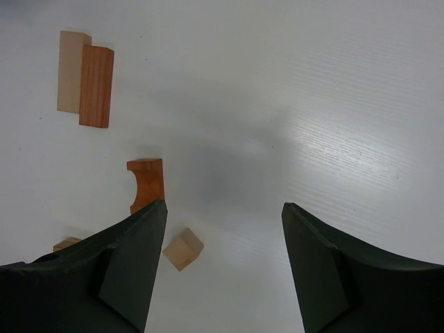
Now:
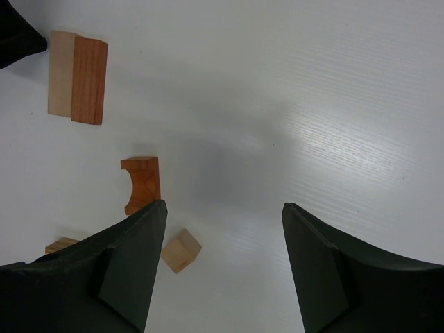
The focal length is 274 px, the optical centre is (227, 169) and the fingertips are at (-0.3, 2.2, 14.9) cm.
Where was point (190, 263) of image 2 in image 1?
[192, 261]
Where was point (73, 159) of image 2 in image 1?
[81, 160]
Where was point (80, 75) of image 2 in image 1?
[88, 80]
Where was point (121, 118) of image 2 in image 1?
[127, 122]
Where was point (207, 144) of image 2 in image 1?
[210, 147]
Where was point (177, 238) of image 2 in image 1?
[181, 237]
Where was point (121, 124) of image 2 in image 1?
[127, 127]
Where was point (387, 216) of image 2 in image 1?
[382, 214]
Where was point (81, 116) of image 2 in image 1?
[89, 119]
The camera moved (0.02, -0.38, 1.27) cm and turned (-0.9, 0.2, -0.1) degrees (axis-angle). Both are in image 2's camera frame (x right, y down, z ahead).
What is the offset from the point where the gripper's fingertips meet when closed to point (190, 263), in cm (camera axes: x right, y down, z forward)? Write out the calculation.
Match in image 1: (192, 261)
Lens distortion: small
Without the rotation = (192, 261) rotated by (0.9, -0.2, 0.1) degrees = (191, 256)
Parallax in y = 256 − 263 = -7 px, too small to triangulate
Estimated depth ≈ 28.7 cm
Right of the camera = (x − centre x) × depth ÷ focal length = (190 − 227) × 28.7 ÷ 274 = -3.9 cm
Down from the camera = (y − centre y) × depth ÷ focal length = (263 − 169) × 28.7 ÷ 274 = 9.8 cm
From the fingertips = (right, down, depth) − fingertips = (-3.9, 9.8, 28.7) − (-0.3, 2.2, 14.9) = (-3.6, 7.6, 13.8) cm
Between the fingers? no
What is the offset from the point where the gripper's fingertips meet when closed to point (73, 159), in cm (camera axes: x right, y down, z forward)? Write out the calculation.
Match in image 1: (81, 160)
Lens distortion: small
Without the rotation = (81, 160) rotated by (0.9, -0.2, 0.1) degrees = (80, 155)
Parallax in x = 80 − 73 = 7 px, too small to triangulate
Estimated depth ≈ 32.2 cm
Right of the camera ≈ -18.2 cm
Down from the camera ≈ -1.3 cm
From the fingertips = (right, down, depth) − fingertips = (-18.2, -1.3, 32.2) − (-0.3, 2.2, 14.9) = (-17.9, -3.5, 17.3) cm
Between the fingers? no
